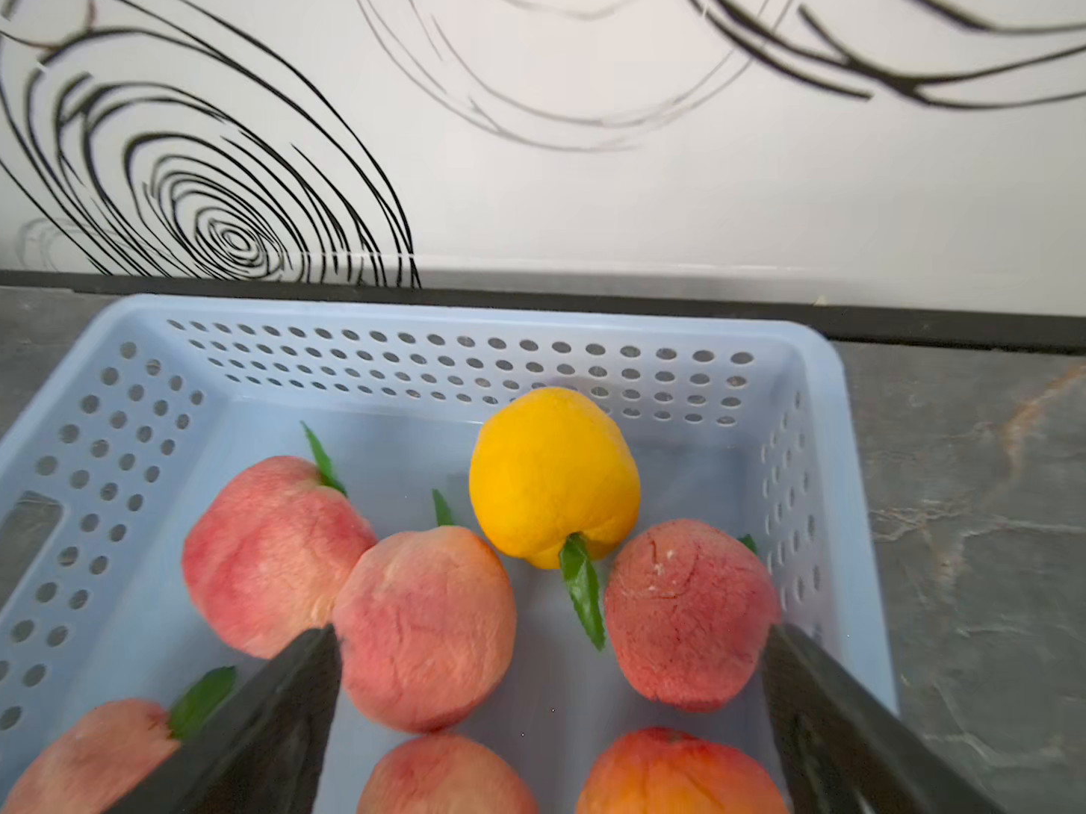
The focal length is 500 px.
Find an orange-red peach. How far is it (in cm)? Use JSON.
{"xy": [279, 538], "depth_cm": 19.4}
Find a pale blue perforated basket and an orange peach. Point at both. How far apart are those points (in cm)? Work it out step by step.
Pale blue perforated basket: at (180, 392), depth: about 28.6 cm
Orange peach: at (658, 771), depth: about 14.5 cm
Offset across the image: about 26.0 cm
Depth offset = 28.6 - 14.5 = 14.1 cm
Distance = sqrt(offset across the image^2 + depth offset^2) = sqrt(26.0^2 + 14.1^2) = 29.6 cm
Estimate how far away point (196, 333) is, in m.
0.268
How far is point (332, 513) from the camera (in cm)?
20.6
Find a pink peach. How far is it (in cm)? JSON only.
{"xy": [693, 606], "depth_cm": 16.4}
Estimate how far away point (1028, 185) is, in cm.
24.2
